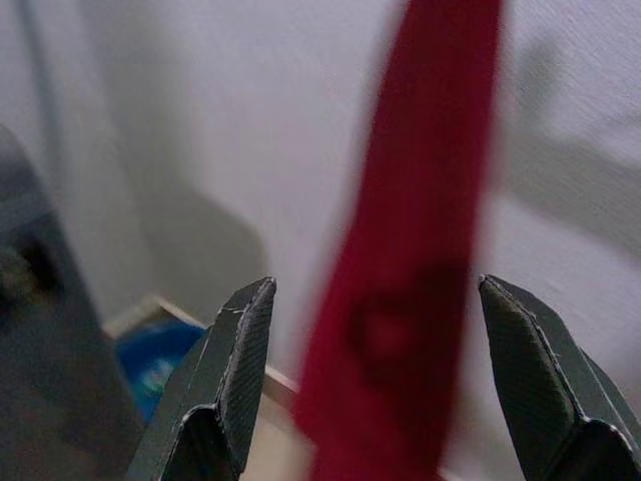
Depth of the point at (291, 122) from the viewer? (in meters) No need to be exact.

0.55m

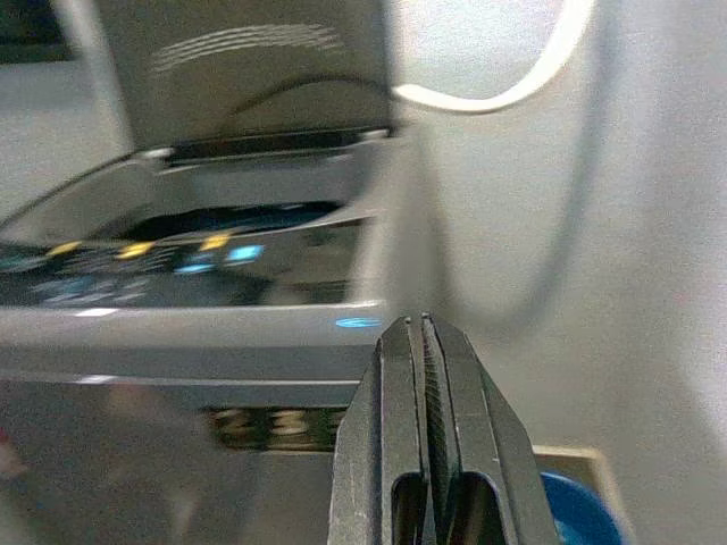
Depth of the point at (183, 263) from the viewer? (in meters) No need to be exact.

0.37m

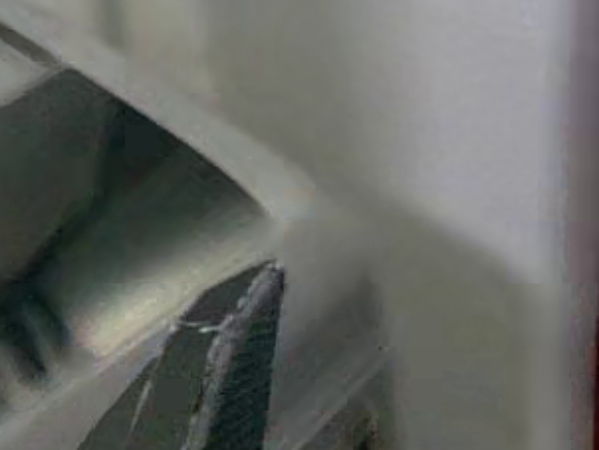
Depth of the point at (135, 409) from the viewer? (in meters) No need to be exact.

0.08m

